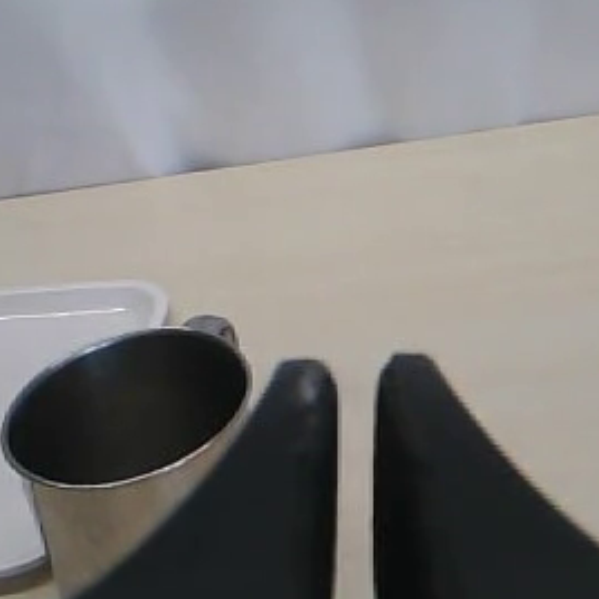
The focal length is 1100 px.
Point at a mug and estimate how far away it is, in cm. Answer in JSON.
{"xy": [124, 425], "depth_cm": 40.9}
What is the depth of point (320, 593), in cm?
7.5
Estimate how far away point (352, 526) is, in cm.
41.2
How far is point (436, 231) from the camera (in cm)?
61.0
